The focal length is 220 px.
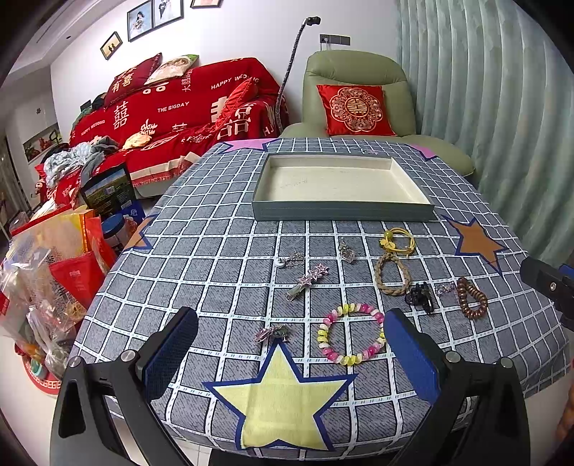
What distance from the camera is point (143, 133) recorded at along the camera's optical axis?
1.435 meters

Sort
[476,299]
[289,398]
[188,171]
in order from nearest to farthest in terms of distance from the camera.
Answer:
[289,398]
[476,299]
[188,171]

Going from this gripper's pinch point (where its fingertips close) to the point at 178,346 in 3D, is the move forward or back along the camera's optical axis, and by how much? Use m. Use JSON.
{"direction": "back", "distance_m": 0.050}

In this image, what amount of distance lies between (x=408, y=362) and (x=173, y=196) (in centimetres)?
47.5

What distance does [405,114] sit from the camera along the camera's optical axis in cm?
112.9

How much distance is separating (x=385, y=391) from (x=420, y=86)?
1757 millimetres

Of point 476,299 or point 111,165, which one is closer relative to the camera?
point 476,299

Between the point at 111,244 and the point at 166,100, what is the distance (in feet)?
5.226

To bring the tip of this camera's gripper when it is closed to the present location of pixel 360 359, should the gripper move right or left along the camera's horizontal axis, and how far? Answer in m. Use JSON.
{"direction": "right", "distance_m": 0.063}

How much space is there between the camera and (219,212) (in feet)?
1.193

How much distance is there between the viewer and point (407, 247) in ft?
0.876

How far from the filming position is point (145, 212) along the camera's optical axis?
1.331 meters

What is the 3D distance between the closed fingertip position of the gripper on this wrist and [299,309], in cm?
9.9

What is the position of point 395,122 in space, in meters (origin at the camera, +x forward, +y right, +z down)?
(1.125, 0.664, -0.778)

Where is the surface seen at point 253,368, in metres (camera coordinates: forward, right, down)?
(0.177, -0.032, 0.111)

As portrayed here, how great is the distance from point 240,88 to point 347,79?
69.1cm

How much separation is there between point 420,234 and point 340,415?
0.274 metres

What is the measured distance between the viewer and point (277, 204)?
314mm

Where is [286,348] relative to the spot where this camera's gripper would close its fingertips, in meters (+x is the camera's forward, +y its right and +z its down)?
(0.061, -0.003, 0.062)

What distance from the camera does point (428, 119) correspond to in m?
1.108

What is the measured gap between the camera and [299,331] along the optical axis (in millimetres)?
205

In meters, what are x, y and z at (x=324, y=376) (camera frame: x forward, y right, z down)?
(0.169, 0.031, 0.116)

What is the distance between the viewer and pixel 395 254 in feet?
0.897

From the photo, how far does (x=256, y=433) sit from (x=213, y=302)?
0.147 m

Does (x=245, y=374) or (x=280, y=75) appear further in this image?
(x=280, y=75)

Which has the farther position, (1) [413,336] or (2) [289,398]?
(2) [289,398]

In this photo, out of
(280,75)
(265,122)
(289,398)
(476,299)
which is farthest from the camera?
(280,75)
